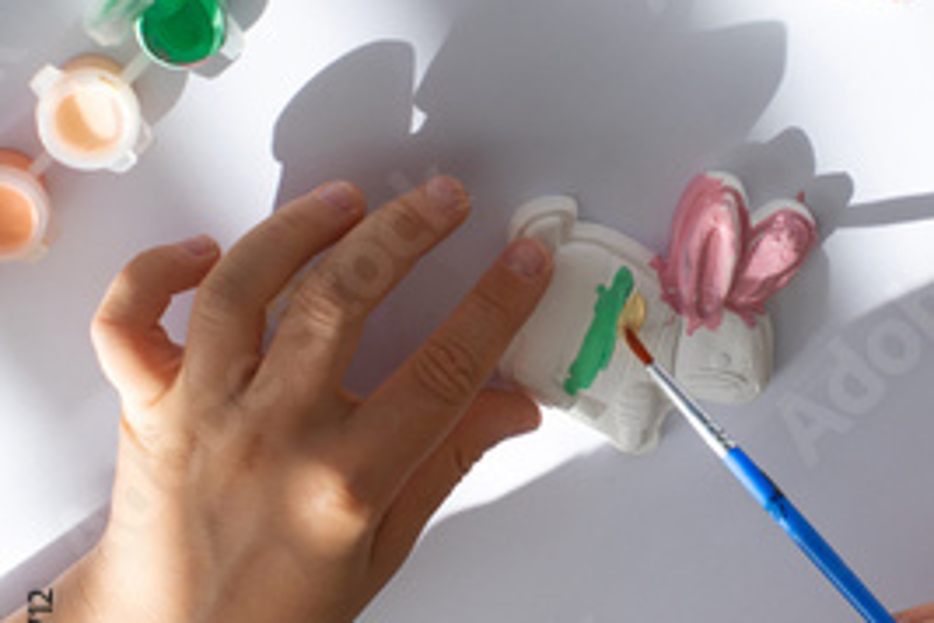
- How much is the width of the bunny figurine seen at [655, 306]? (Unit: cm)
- My estimate is 7.1 cm.
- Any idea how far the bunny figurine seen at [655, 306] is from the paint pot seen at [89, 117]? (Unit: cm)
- Approximately 12.6 cm.
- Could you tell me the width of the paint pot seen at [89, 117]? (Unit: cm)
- Around 2.2 cm across.
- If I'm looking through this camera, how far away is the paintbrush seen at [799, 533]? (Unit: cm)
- Close to 46.7 cm.
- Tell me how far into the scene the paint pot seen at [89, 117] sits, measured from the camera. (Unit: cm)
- 50.3 cm or so.
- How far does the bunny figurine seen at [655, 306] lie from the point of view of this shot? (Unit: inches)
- Its depth is about 20.2 in.
